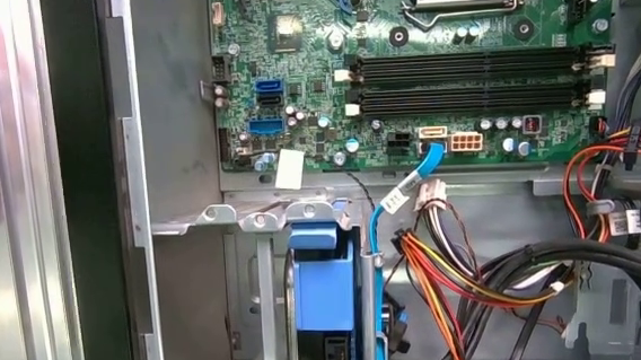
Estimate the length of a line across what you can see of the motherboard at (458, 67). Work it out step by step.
Actual span ≈ 24.0 cm
Edges: (213, 67), (608, 67)
Apparent span = 608 - 213 = 395 px
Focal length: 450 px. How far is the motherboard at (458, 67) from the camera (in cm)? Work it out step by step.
Depth = focal length × actual span / apparent span = 450 × 24.0 / 395 = 27.3 cm
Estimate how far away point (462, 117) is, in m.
0.281
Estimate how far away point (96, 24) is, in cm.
14.2
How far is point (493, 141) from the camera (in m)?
0.283
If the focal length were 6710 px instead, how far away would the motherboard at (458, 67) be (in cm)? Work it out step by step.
Depth = focal length × actual span / apparent span = 6710 × 24.0 / 395 = 407.7 cm
